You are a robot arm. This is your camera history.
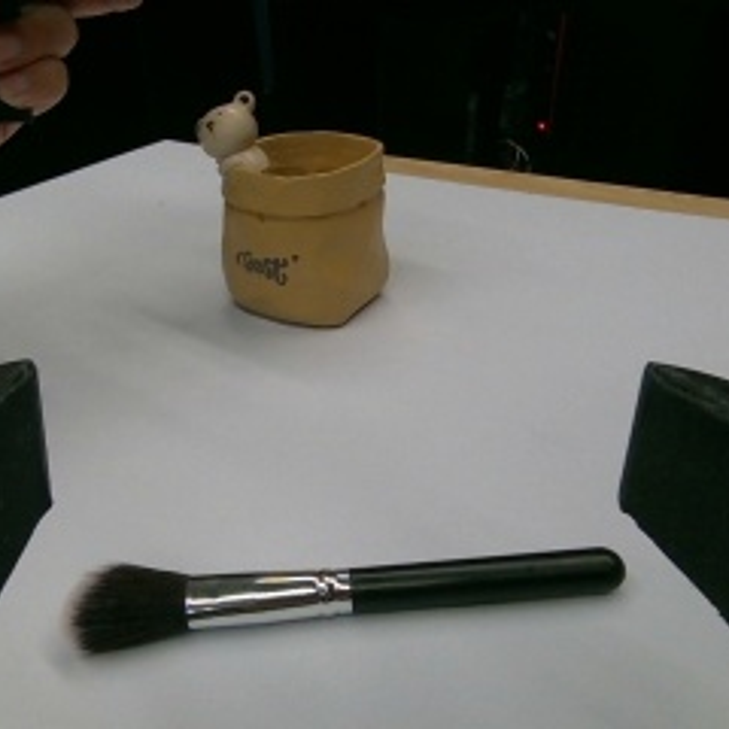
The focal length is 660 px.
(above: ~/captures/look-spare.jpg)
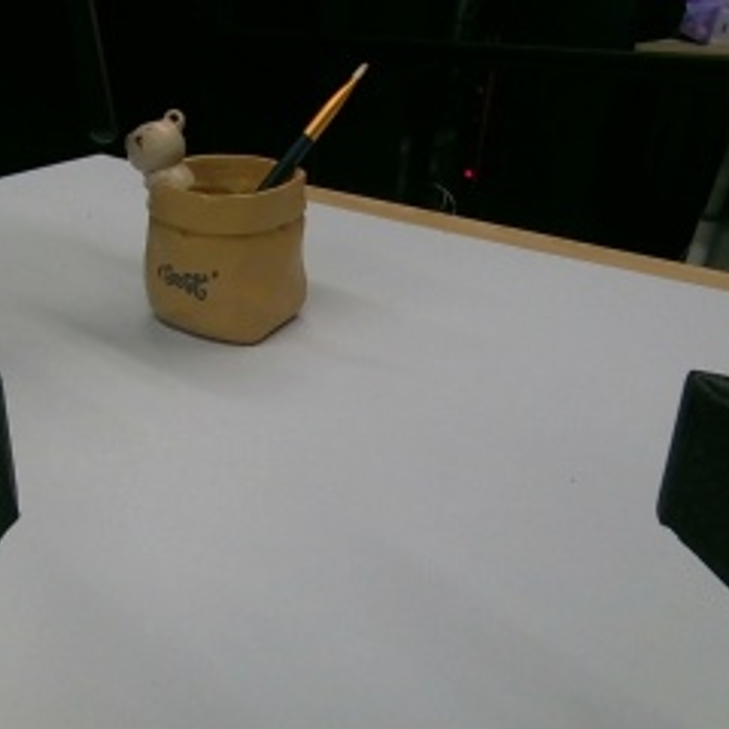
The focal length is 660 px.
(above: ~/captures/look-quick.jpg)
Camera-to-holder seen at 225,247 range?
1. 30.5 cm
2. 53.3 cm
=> 1. 30.5 cm
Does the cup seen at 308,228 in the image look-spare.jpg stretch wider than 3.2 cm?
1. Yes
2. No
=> 1. Yes
